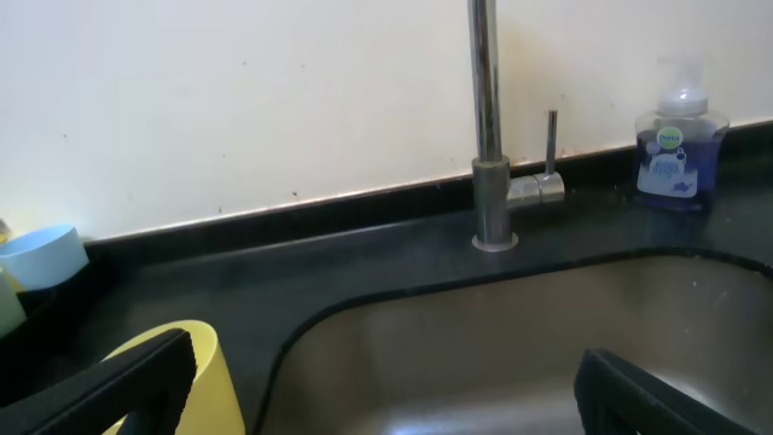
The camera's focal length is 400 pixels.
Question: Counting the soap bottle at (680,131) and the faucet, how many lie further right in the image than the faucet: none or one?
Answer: one

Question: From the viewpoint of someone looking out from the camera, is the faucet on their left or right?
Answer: right

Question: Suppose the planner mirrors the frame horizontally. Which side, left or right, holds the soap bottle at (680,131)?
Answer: left

